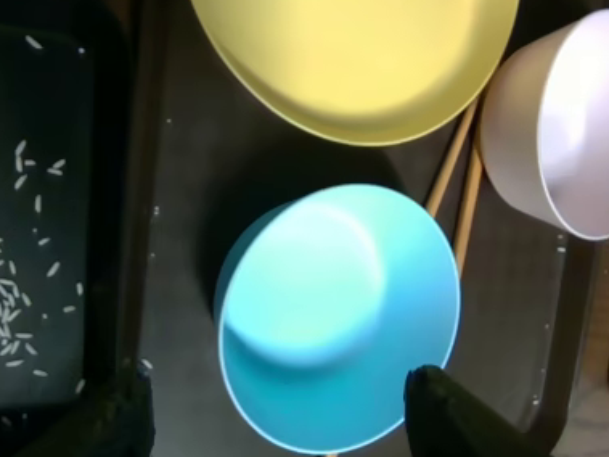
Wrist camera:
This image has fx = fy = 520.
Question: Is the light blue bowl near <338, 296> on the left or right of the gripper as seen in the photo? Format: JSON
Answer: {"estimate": "right"}

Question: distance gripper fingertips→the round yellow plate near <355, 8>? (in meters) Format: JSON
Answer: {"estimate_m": 0.215}

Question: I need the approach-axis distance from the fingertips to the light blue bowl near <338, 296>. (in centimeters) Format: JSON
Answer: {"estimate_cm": 15.1}

